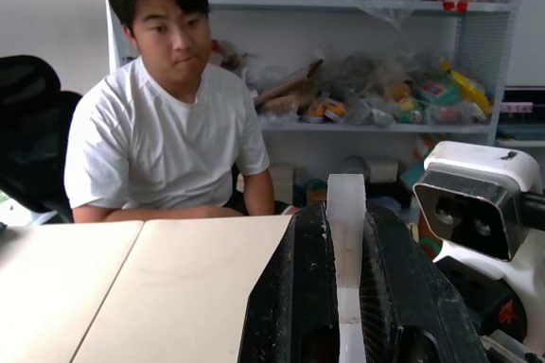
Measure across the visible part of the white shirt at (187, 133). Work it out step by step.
True span: about 48.8 cm
Edge pixels: (70, 133), (261, 133)
Span in pixels = 261 - 70 = 191 px
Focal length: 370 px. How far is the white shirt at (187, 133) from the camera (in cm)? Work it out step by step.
Distance = focal length * true span / span in pixels = 370 * 48.8 / 191 = 94.5 cm
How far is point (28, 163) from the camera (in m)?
1.033
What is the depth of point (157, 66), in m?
0.816
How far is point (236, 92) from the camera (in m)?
1.020
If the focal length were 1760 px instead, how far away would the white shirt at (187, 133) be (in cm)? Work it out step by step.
Distance = focal length * true span / span in pixels = 1760 * 48.8 / 191 = 449.7 cm
